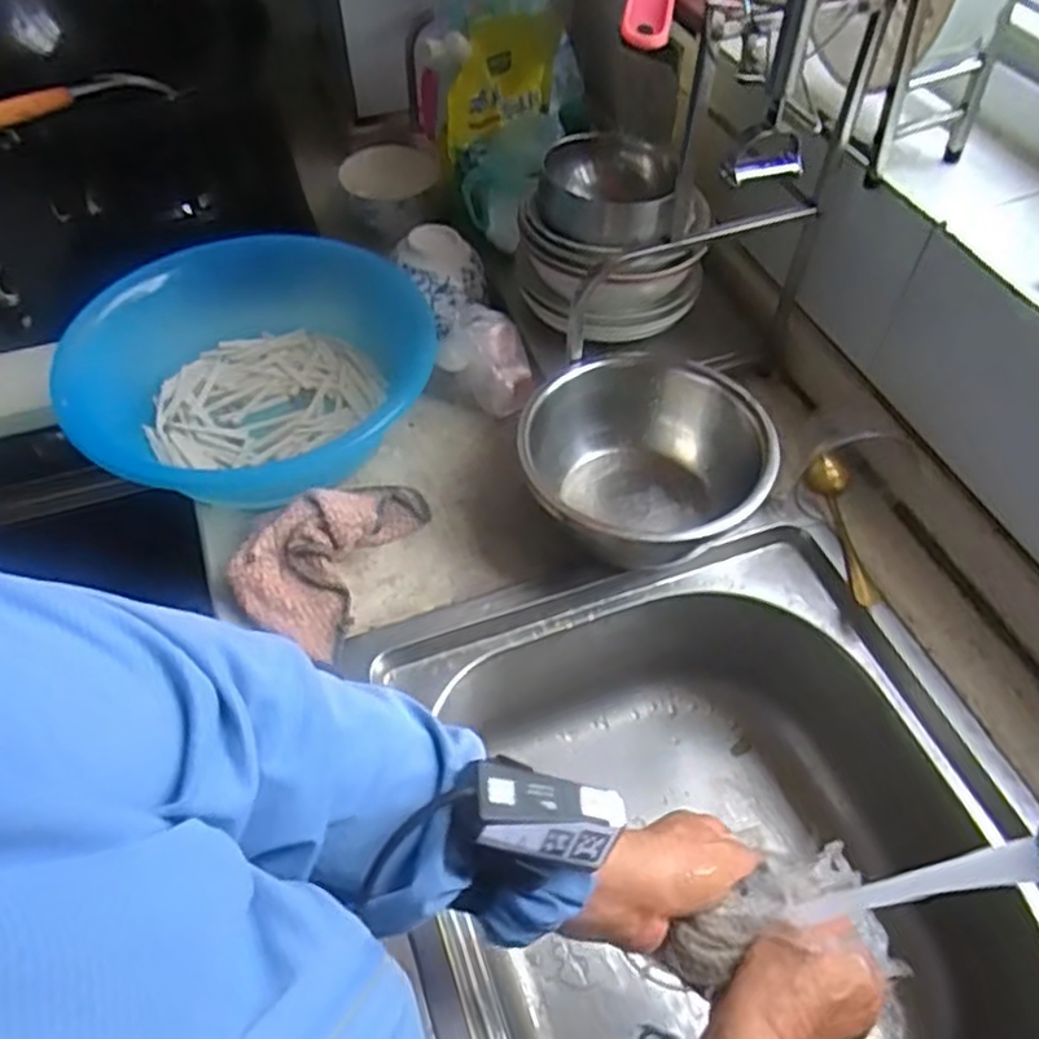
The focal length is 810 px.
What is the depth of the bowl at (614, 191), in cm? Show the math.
Endpoints: (535, 191), (675, 191)
True span: about 12.6 cm
Span in the image = 675 - 535 = 140 px
Distance from the camera = focal length * true span / span in the image = 810 * 12.6 / 140 = 72.9 cm
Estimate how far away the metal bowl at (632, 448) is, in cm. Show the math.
Endpoints: (518, 456), (780, 456)
True span: about 21.3 cm
Span in the image = 780 - 518 = 262 px
Distance from the camera = focal length * true span / span in the image = 810 * 21.3 / 262 = 65.9 cm
